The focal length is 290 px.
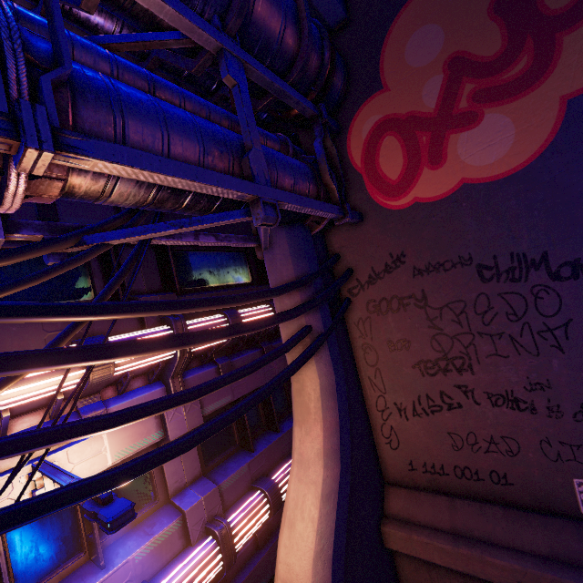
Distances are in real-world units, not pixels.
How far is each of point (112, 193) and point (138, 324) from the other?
3929mm

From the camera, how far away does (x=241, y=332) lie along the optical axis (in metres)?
3.91

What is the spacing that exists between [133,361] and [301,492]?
408 centimetres

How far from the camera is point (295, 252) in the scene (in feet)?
19.9

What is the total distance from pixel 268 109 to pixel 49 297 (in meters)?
6.17

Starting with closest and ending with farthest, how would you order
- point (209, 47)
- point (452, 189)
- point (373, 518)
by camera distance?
1. point (209, 47)
2. point (452, 189)
3. point (373, 518)

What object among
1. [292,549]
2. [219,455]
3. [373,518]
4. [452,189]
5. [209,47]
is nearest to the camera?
[209,47]

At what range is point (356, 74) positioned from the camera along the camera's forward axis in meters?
6.52

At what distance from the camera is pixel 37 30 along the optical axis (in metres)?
3.16

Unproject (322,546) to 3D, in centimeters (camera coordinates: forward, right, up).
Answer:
(484, 51, -423)

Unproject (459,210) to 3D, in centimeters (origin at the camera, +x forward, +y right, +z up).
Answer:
(562, 324, 155)

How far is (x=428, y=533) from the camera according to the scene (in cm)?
605

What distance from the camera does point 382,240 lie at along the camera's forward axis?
6.56 m

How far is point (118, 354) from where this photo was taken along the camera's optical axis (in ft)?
8.86

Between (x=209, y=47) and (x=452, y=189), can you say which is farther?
(x=452, y=189)

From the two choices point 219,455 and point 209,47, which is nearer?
point 209,47

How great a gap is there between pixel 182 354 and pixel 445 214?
20.6 ft

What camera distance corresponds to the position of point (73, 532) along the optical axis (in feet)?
17.8

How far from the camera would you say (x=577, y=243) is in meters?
4.70

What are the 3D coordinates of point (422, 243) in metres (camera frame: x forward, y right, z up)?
(6.07, 2.72, 1.00)

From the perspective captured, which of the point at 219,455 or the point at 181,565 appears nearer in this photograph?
the point at 181,565

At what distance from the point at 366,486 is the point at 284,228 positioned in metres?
5.94

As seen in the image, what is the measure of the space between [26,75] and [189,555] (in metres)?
8.02
